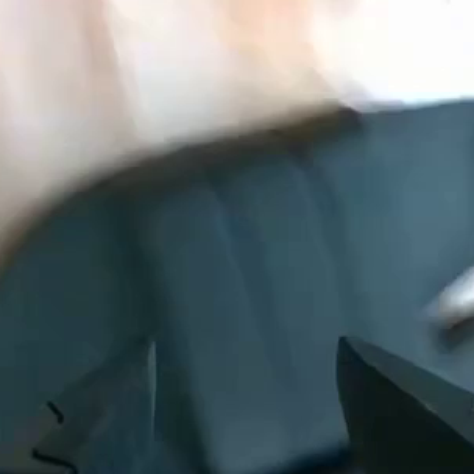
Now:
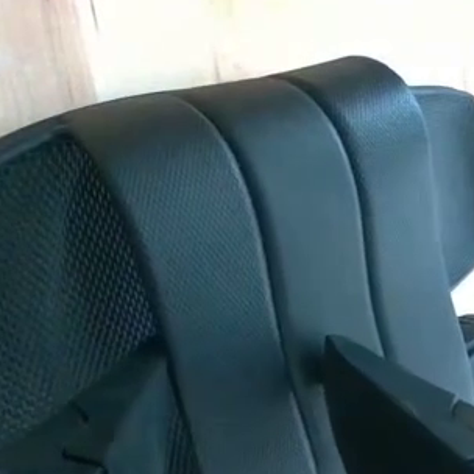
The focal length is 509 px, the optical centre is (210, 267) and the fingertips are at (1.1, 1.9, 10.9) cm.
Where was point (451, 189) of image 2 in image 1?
[463, 186]
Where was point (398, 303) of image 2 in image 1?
[379, 300]
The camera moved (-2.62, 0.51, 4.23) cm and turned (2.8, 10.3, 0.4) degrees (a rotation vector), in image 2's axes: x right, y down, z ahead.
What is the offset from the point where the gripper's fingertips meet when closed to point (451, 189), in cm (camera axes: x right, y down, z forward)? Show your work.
Match in image 1: (463, 186)
Lens distortion: small
Corrected for the turn = (463, 186) rotated by (-2.8, -10.3, -0.4) degrees = (356, 215)
Shift in x = 356 - 451 = -95 px
Pixels from centre = 356 - 210 = 146 px
Depth = (focal length × move right - pixels from centre × move ahead) / shift = (509 × (-2.62) - 146 × 4.23) / (-95) = (-1333.58 - 617.58) / (-95) = -1951.16 / (-95) = 20.5 cm
Right of the camera = (x - centre x) × depth / focal length = (451 - 210) × 20.5 / 509 = 9.7 cm
Down from the camera = (y - centre y) × depth / focal length = (189 - 267) × 20.5 / 509 = -3.1 cm
Offset = (right, down, depth) - fingertips = (9.7, -3.1, 20.5) - (1.1, 1.9, 10.9) = (8.6, -5.0, 9.6) cm
Would closing now pinch that exact spot? no
